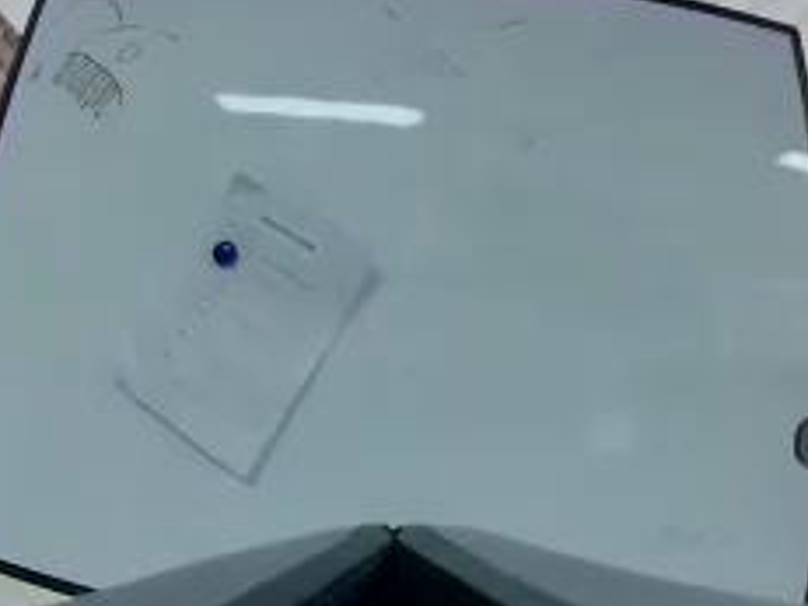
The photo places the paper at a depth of 59.0 cm.
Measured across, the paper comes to 19.8 cm.
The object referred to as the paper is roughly 29.8 cm long.
